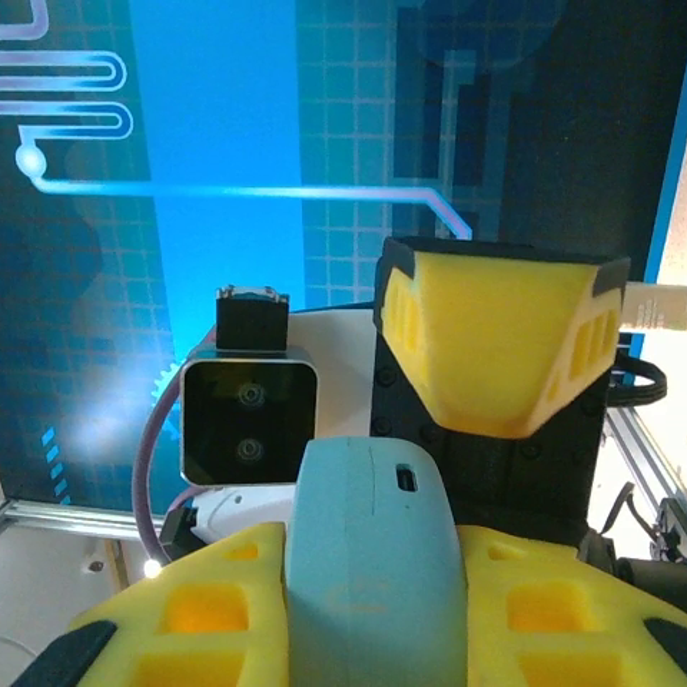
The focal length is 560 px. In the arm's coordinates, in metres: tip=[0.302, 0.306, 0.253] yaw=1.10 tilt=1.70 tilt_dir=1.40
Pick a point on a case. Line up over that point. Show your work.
Case: pixel (375, 544)
Spot straight below the gripper: right of the image
Gap right in the image ≈ -0.007 m
Gap up in the image ≈ -0.018 m
Image right, in the arm's axes = (cos(yaw), sin(yaw)) = (cos(1.10), sin(1.10)) = (0.454, 0.891)
Image up, in the arm's axes = (-sin(yaw), cos(yaw)) = (-0.891, 0.454)
Move = gap right · image right + gap up · image up = -0.007 · (0.454, 0.891) + (-0.018) · (-0.891, 0.454) = (0.013, -0.014) m
Target = tip + move = (0.302, 0.306) + (0.013, -0.014) = (0.315, 0.292) m
Length of the move = √(0.013² + (-0.014)²) = 0.019 m
Lined up before moving (within 0.02 m)? 0.019 < 0.02, so yes
